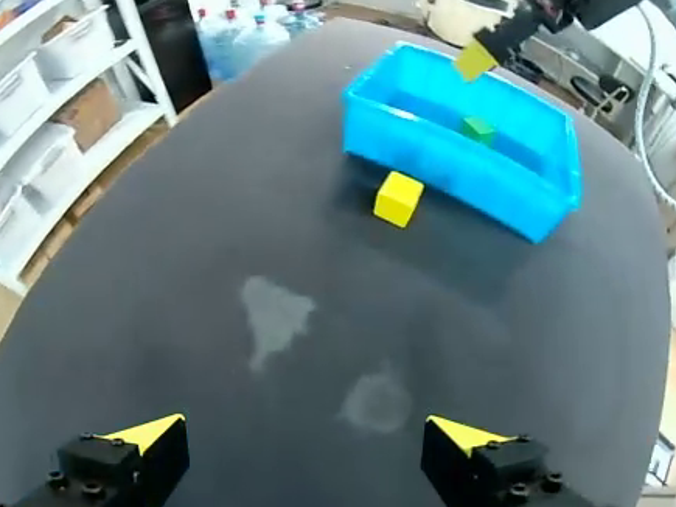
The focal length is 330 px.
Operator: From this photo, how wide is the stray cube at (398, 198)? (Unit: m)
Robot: 0.034 meters
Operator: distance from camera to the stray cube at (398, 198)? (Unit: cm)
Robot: 24.7 centimeters
